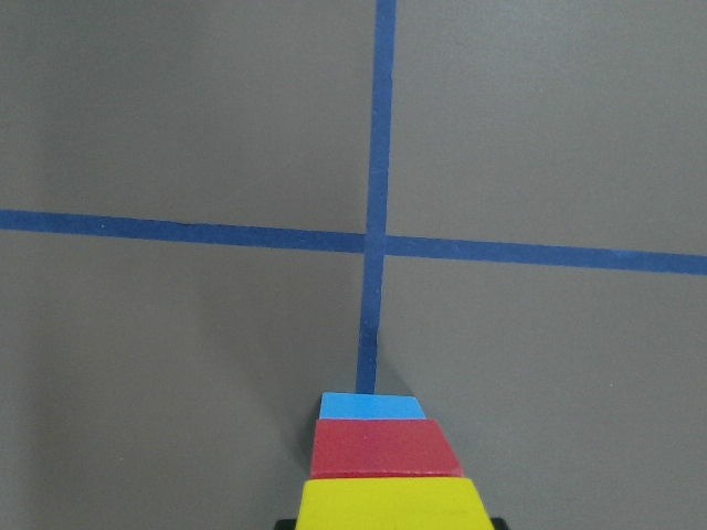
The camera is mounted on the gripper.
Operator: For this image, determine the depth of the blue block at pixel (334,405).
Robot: 0.247 meters
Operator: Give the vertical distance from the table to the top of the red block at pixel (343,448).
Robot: 0.098 meters
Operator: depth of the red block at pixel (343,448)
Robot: 0.184 meters
